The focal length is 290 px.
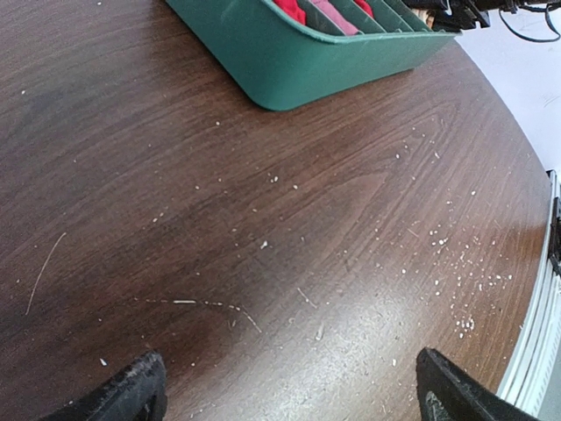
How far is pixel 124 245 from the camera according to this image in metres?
0.153

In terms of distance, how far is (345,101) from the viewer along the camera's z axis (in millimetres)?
259

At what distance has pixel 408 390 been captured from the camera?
191mm

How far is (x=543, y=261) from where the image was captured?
1.145 feet

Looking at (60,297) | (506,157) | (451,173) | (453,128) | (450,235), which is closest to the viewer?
(60,297)

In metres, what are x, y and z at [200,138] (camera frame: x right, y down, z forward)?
(-0.061, -0.055, 0.192)

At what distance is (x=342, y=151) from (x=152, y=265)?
16.8 centimetres

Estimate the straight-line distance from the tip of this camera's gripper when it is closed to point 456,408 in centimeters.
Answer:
5.6

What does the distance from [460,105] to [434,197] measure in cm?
20.9

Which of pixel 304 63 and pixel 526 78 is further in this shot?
pixel 526 78

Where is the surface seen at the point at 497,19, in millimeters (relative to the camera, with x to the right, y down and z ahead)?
(446, -424, 420)

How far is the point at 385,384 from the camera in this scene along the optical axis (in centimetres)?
18.6

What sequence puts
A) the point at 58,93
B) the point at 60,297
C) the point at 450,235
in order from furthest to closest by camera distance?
the point at 450,235, the point at 58,93, the point at 60,297

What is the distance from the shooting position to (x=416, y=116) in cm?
30.2

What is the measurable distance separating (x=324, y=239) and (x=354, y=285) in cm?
4.0

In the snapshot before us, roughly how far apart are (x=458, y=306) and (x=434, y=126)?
8.08 inches

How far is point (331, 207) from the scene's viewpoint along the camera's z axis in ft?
0.704

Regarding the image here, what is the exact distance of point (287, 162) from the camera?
21.2 cm

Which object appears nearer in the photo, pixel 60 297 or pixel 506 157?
pixel 60 297

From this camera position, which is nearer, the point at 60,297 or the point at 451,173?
the point at 60,297

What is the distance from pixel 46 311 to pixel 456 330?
314 mm

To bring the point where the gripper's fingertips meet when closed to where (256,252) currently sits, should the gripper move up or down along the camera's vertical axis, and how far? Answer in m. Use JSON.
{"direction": "up", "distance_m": 0.031}

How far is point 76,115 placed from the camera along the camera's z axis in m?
0.160

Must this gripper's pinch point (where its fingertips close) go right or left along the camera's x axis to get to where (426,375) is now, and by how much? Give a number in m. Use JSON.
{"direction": "right", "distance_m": 0.047}

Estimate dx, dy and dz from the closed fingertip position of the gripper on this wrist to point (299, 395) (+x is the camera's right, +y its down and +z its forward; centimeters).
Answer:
(0.6, 5.9, 6.9)

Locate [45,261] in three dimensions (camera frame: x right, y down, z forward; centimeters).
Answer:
(-14.1, 2.5, 13.0)

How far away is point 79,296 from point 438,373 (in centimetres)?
17.5
